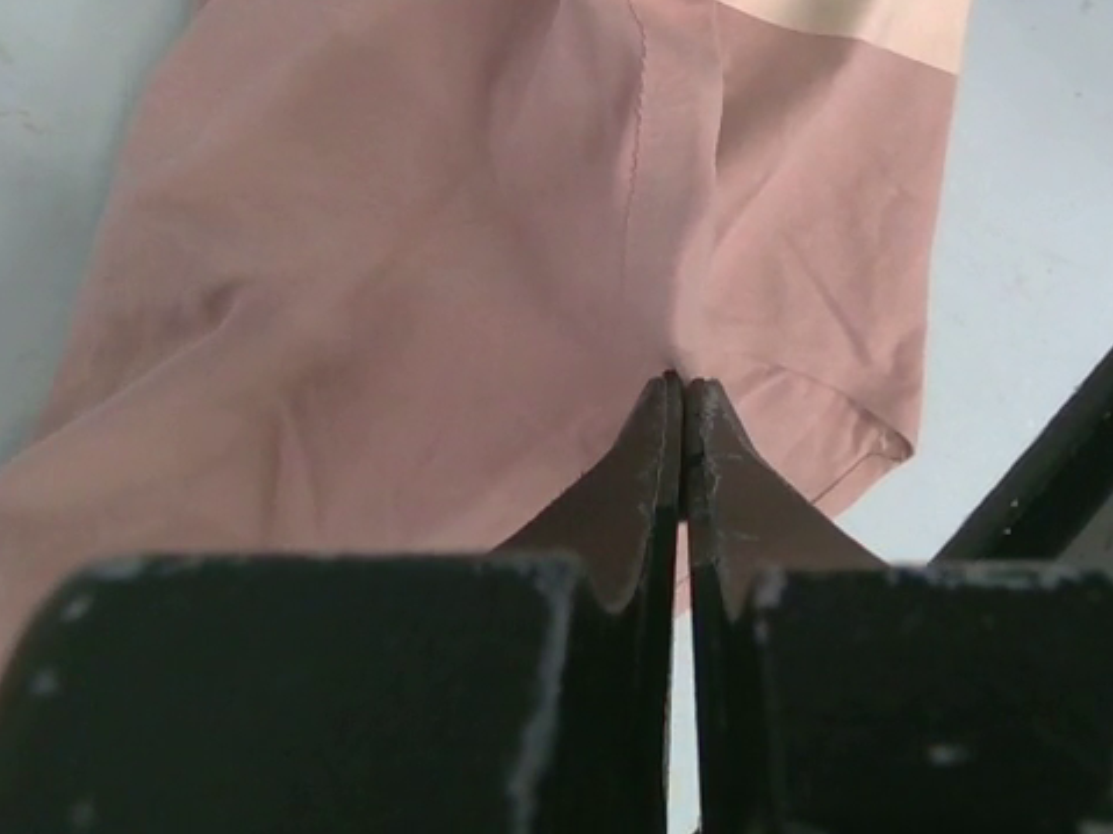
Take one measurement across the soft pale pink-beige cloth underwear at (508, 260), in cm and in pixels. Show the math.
Physical span ≈ 19.9 cm
Edge pixels: (113, 193), (924, 332)
Span in pixels = sqrt((924 - 113)^2 + (332 - 193)^2) = 823 px
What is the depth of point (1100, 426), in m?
0.30
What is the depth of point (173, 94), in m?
0.18
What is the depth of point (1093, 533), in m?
0.29
